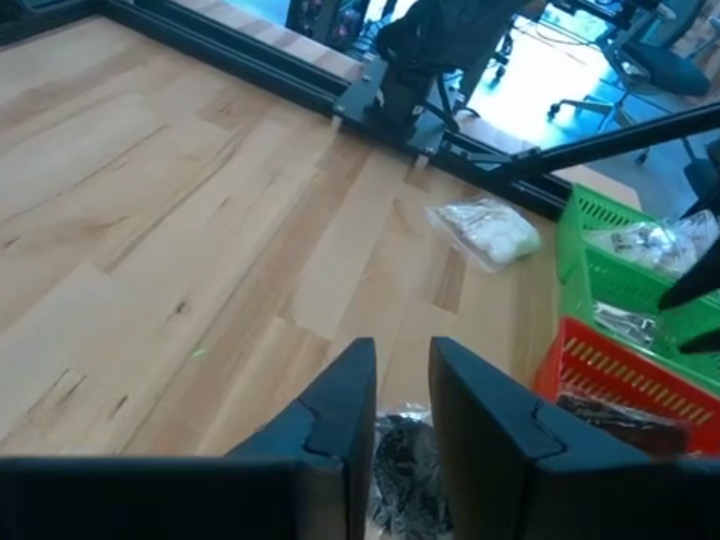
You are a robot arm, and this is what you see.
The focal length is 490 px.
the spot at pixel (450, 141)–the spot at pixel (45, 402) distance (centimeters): 49.2
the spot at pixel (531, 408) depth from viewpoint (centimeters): 7.0
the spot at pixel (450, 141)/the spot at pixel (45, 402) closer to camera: spot at pixel (45, 402)
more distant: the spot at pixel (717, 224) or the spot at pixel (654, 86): spot at pixel (654, 86)
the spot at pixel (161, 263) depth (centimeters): 35.0
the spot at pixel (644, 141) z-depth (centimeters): 48.5
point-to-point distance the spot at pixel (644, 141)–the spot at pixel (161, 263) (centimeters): 46.7
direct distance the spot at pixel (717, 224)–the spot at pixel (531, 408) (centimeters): 53.5
